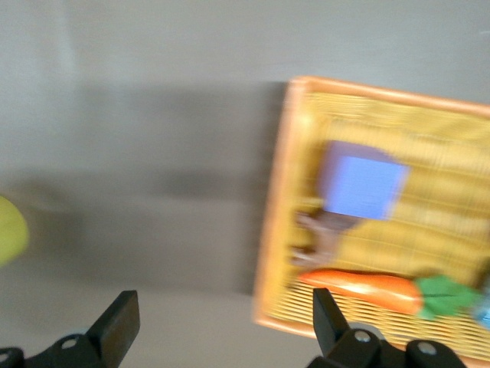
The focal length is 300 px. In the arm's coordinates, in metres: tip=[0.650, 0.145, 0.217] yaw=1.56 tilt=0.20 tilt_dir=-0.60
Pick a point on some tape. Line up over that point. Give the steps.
Tape: at (8, 231)
Going straight down, the gripper lands at: (255, 185)
Gap right in the image ≈ -0.331 m
Gap up in the image ≈ -0.064 m
Image right, in the arm's axes = (cos(yaw), sin(yaw)) = (cos(1.56), sin(1.56)) = (0.011, 1.000)
Image up, in the arm's axes = (-sin(yaw), cos(yaw)) = (-1.000, 0.011)
Move = gap right · image right + gap up · image up = -0.331 · (0.011, 1.000) + (-0.064) · (-1.000, 0.011) = (0.060, -0.332) m
Goal = tip + move = (0.650, 0.145) + (0.060, -0.332) = (0.710, -0.187) m
Length of the move = √(0.060² + (-0.332)²) = 0.337 m
Already lined up (within 0.02 m)? 0.337 ≥ 0.02, so no
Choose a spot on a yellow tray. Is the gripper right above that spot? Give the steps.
Yellow tray: at (279, 199)
Going straight down, the gripper lands at: (255, 185)
Gap right in the image ≈ 0.029 m
Gap up in the image ≈ 0.004 m
Image right, in the arm's axes = (cos(yaw), sin(yaw)) = (cos(1.56), sin(1.56)) = (0.011, 1.000)
Image up, in the arm's axes = (-sin(yaw), cos(yaw)) = (-1.000, 0.011)
Move = gap right · image right + gap up · image up = 0.029 · (0.011, 1.000) + 0.004 · (-1.000, 0.011) = (-0.004, 0.029) m
Goal = tip + move = (0.650, 0.145) + (-0.004, 0.029) = (0.646, 0.174) m
Length of the move = √((-0.004)² + 0.029²) = 0.029 m
Lined up (within 0.02 m)? 0.029 ≥ 0.02, so no
